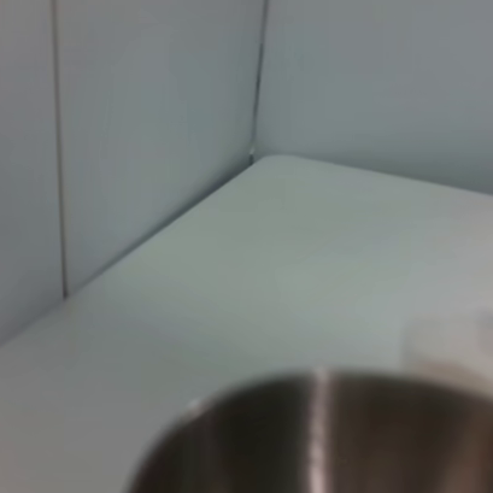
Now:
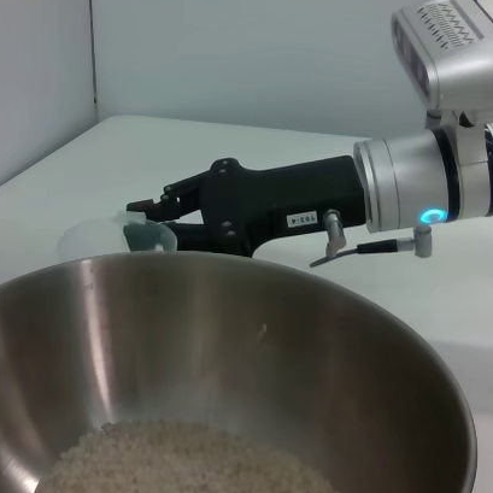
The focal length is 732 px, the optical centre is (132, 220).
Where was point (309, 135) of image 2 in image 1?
[488, 199]
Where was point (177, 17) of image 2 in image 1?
[353, 61]
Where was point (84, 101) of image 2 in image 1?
[243, 139]
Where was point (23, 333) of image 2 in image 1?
[231, 441]
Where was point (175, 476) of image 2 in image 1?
out of view
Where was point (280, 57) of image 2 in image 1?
[462, 111]
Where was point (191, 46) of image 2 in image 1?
[363, 91]
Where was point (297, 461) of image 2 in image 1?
out of view
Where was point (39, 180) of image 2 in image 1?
[200, 225]
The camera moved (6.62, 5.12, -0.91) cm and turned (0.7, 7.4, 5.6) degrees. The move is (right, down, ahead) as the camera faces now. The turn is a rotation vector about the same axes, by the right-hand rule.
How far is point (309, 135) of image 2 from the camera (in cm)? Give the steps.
Match in image 1: (488, 199)
Lens distortion: too large to triangulate
Depth ≈ 81.1 cm
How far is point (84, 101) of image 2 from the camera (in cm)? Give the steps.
Match in image 1: (243, 139)
Lens distortion: small
Corrected for the turn = (243, 139) rotated by (-0.7, -7.4, -5.6) degrees = (140, 143)
Disparity in x = 140 - 84 = 56 px
Pixels from centre = 140 - 132 = 8 px
Depth = (focal length × move right - pixels from centre × move ahead) / disparity = (732 × 6.62 - 8 × (-0.91)) / 56 = (4845.84 - (-7.28)) / 56 = 4853.12 / 56 = 86.7 cm
